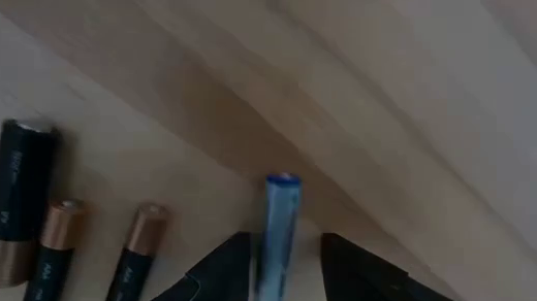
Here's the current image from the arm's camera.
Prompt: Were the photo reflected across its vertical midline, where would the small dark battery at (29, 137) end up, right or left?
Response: Right.

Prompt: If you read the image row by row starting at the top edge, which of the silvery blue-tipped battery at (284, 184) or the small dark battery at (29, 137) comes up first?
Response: The small dark battery.

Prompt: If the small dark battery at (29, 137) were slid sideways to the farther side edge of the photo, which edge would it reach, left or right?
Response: Right.

